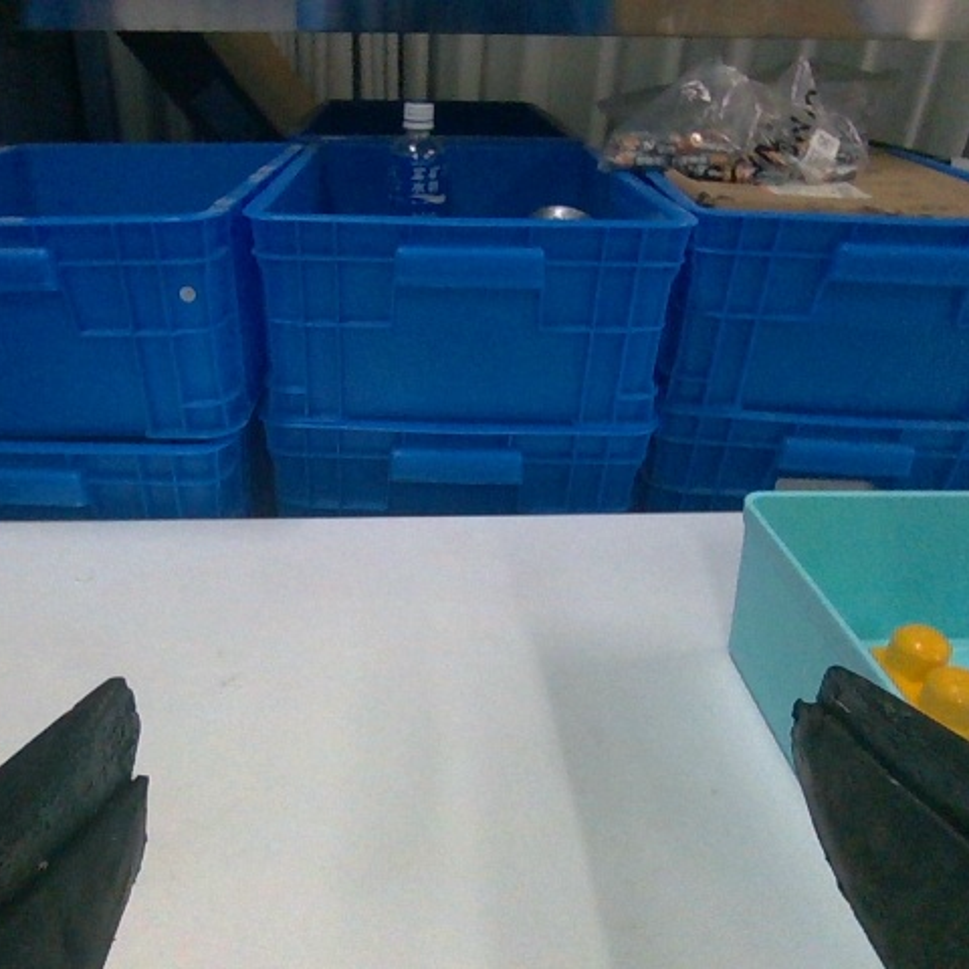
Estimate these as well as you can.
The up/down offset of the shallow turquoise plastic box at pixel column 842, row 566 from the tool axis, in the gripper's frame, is 196 mm down.
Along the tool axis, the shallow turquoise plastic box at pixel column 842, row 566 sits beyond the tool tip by 304 mm.
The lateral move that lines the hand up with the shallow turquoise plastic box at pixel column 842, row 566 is 241 mm to the right.
